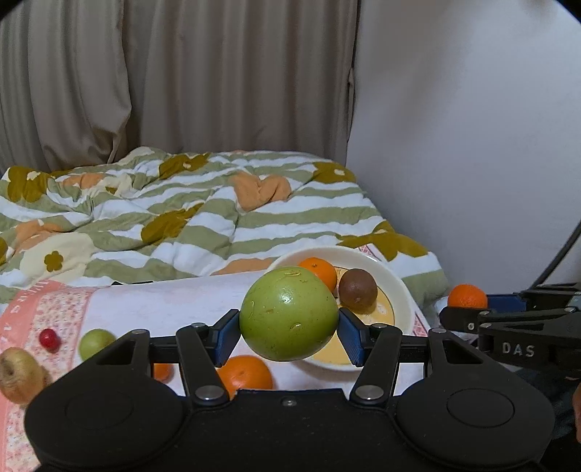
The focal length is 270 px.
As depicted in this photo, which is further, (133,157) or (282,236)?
(133,157)

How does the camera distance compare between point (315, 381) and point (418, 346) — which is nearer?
point (418, 346)

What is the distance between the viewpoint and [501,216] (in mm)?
567

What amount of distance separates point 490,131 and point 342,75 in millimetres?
858

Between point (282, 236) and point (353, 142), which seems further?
point (353, 142)

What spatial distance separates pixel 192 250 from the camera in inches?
24.78

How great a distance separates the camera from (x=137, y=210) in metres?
0.78

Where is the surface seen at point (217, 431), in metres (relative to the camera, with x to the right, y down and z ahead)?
(-0.016, 0.039, 0.048)

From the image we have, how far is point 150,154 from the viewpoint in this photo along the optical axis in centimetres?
110.1

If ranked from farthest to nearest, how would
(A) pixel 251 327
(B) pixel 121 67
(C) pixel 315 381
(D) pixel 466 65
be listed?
(B) pixel 121 67 → (D) pixel 466 65 → (C) pixel 315 381 → (A) pixel 251 327

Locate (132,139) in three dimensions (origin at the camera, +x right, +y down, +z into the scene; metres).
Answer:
(-0.814, -0.582, 1.135)

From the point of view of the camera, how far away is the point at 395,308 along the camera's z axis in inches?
13.83

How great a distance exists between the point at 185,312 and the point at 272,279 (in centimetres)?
24.2

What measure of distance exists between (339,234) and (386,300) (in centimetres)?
43.7

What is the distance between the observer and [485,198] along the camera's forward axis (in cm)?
61.4

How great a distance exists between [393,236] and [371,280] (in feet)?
1.10

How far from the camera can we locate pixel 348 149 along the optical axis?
1.34 meters

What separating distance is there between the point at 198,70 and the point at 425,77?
1000 millimetres

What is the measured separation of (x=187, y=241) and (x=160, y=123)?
35.36 inches

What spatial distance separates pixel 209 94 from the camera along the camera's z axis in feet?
3.74

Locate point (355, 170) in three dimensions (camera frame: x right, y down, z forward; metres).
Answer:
(0.330, -0.421, 1.318)

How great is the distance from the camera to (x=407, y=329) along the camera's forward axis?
0.972 ft

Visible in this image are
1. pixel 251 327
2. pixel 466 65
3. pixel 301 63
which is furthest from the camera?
pixel 301 63
